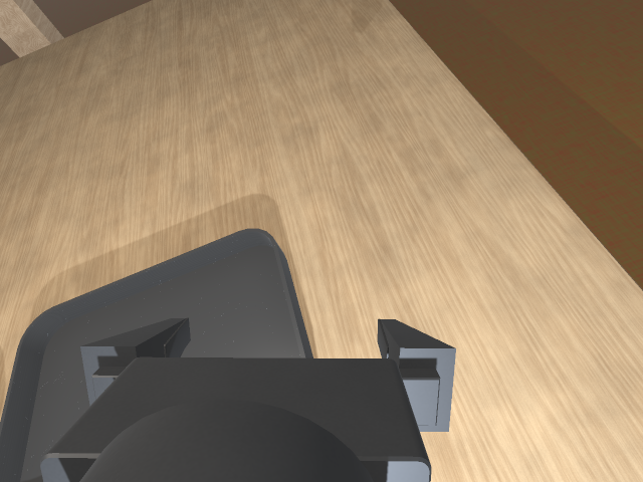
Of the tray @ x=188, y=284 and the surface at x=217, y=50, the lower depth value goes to the tray @ x=188, y=284.
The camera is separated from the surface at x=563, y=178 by 1.05 m.
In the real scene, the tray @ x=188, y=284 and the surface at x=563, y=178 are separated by 1.06 m, point to point.
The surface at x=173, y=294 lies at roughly 0.41 m from the camera.
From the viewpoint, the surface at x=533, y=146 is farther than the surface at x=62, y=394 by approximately 0.76 m.
